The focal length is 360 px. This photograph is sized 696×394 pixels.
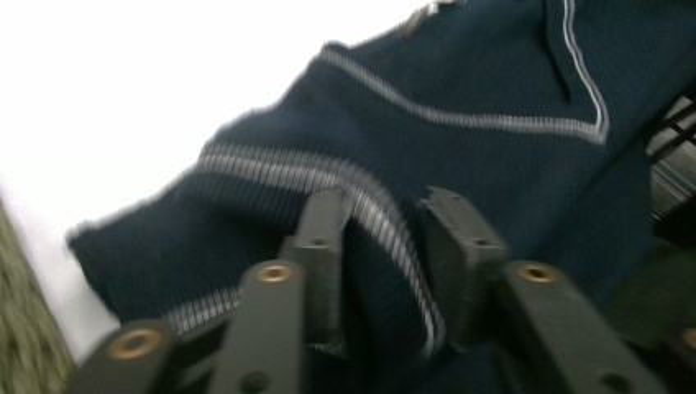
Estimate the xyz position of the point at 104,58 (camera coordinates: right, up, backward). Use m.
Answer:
(-0.141, 0.080, -0.204)

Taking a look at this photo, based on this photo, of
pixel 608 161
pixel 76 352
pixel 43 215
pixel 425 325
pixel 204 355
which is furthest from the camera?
pixel 608 161

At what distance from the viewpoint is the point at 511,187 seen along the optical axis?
17.3 centimetres

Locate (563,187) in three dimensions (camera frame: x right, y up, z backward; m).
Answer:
(0.106, 0.005, -0.174)

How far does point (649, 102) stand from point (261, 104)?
9.28 inches

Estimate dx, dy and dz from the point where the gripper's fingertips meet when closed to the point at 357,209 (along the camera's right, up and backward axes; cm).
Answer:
(-0.7, 0.4, 0.4)

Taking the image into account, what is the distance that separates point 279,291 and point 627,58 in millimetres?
272

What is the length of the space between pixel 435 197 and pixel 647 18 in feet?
0.837

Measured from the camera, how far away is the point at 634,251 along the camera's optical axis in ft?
0.599

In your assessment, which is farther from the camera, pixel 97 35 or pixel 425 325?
pixel 97 35

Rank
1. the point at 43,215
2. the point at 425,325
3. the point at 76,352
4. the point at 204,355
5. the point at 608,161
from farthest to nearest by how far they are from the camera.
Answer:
1. the point at 608,161
2. the point at 43,215
3. the point at 76,352
4. the point at 425,325
5. the point at 204,355

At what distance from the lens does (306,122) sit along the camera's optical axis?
160 mm

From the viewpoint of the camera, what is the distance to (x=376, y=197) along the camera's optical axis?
0.372 feet

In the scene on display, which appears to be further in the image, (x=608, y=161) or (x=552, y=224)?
(x=608, y=161)

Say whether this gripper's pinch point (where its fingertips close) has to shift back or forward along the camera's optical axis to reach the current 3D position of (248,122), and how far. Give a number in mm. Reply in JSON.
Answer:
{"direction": "forward", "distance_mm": 42}

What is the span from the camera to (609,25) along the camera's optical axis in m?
0.236

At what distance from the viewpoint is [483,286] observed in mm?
76

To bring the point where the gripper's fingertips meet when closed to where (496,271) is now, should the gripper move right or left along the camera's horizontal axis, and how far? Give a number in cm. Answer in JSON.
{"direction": "right", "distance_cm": 2.1}

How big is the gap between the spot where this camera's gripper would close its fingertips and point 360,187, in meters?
0.012

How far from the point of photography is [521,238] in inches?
6.20

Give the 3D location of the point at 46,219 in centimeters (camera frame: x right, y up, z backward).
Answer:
(-13.7, -1.0, -16.0)

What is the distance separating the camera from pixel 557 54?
0.219 m

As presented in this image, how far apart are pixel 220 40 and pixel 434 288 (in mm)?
201

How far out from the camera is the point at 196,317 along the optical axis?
0.121 m

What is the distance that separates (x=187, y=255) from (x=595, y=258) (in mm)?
190

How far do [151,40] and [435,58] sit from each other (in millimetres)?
170

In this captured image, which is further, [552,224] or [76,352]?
[552,224]
